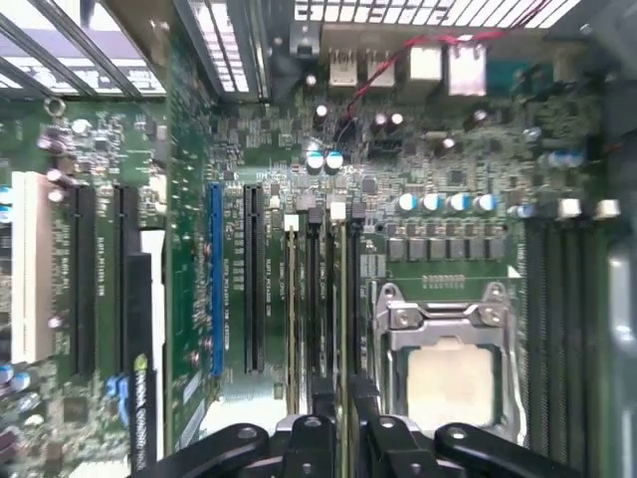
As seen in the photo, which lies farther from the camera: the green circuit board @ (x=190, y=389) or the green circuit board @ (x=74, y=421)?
The green circuit board @ (x=74, y=421).
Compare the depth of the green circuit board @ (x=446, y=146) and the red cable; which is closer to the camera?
The red cable.
